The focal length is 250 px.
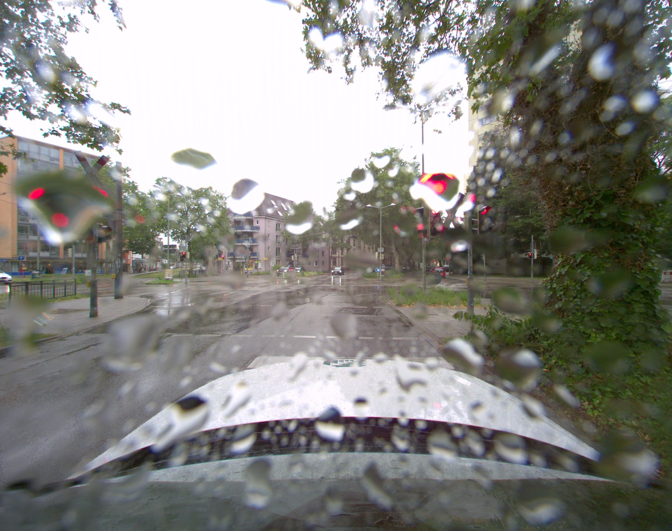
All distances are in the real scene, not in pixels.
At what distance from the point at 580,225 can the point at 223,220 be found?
139 feet

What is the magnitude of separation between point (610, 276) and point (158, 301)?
112ft

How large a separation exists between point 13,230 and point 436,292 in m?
65.4

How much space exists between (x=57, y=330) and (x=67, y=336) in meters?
0.78

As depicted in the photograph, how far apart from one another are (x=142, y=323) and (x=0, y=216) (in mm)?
65009

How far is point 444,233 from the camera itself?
23.0 ft

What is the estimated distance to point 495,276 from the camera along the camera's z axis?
6658 mm

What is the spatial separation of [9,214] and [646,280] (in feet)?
279

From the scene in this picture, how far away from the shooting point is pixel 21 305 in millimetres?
10363

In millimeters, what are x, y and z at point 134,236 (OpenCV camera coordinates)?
(-6831, -902, 8321)

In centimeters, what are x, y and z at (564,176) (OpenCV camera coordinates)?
(273, -106, 307)

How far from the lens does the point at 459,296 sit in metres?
10.0

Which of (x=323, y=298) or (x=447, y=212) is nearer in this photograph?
(x=447, y=212)

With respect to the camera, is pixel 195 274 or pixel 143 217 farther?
pixel 195 274

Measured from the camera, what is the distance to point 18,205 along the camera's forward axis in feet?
136

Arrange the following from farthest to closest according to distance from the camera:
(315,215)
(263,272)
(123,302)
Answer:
(315,215), (263,272), (123,302)

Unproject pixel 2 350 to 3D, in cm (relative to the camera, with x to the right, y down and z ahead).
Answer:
(-601, 151, 446)

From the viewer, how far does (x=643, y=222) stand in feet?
73.1

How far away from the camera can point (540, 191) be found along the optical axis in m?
3.44

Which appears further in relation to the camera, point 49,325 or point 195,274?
point 195,274

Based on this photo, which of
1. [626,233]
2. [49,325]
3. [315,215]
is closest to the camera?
[49,325]

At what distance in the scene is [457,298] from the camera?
32.2ft

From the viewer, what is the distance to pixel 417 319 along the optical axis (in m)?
6.88
